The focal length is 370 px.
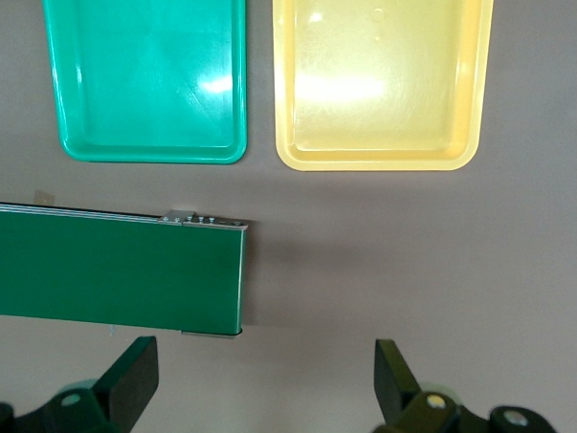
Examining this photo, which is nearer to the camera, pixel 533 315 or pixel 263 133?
pixel 263 133

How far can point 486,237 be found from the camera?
532 millimetres

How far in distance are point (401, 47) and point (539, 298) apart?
42.4 cm

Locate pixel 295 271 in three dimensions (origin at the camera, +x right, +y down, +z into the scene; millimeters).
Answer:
(10, 83, 556)

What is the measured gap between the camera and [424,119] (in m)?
0.496

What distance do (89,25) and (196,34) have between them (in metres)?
0.143

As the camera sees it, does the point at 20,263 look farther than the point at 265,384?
No

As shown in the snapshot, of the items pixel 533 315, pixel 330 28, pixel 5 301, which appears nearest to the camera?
pixel 330 28

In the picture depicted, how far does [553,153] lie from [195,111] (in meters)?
0.496

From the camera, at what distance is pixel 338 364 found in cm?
59.1

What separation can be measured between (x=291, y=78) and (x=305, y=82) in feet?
0.066

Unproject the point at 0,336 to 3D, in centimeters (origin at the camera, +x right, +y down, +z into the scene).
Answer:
(-46.5, 19.5, 60.1)

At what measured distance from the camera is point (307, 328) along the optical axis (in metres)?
0.578

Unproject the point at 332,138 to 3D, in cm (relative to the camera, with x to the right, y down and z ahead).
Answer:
(6.0, -10.8, 50.7)

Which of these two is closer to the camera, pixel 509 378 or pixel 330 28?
pixel 330 28

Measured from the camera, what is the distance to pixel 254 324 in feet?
1.900

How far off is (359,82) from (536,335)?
47.3 centimetres

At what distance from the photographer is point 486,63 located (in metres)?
0.453

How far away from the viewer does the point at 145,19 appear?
48.1cm

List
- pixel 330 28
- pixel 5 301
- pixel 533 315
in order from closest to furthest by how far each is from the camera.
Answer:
1. pixel 330 28
2. pixel 5 301
3. pixel 533 315

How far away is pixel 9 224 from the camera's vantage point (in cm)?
48.1

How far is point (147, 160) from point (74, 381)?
40.3 cm

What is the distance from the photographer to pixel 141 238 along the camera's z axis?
48.1cm
